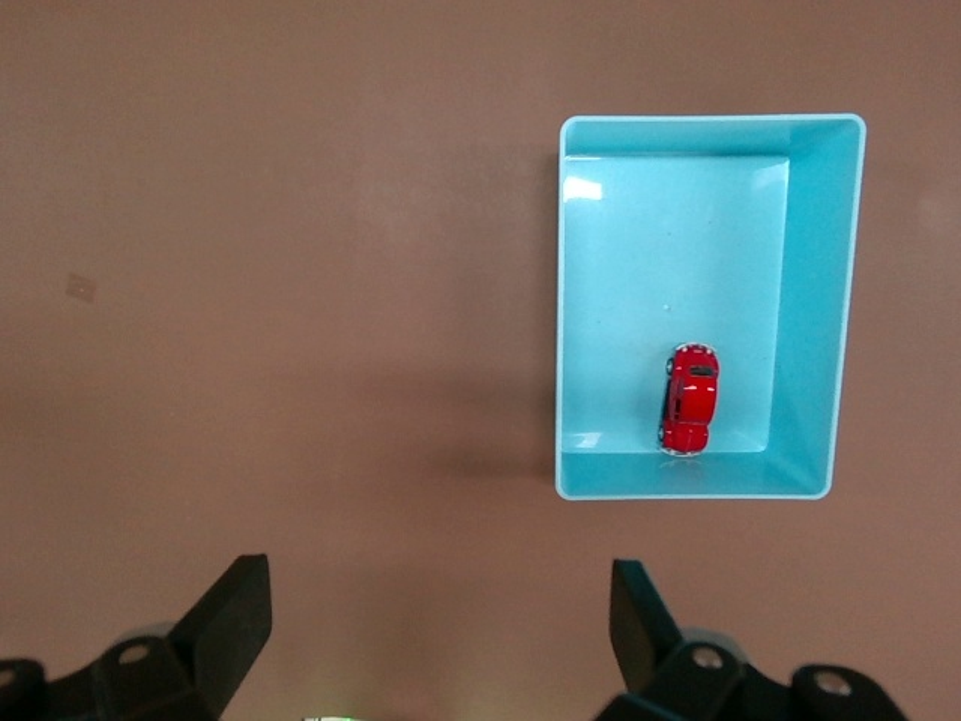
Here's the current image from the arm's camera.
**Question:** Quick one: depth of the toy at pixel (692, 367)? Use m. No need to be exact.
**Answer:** roughly 0.56 metres

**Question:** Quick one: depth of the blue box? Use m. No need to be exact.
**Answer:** roughly 0.56 metres

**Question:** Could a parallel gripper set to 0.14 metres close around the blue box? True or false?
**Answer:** false

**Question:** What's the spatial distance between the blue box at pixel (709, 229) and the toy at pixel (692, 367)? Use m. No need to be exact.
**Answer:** roughly 0.14 metres

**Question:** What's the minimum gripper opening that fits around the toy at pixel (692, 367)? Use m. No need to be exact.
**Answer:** roughly 0.05 metres

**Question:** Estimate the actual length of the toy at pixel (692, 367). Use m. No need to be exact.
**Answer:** roughly 0.11 metres

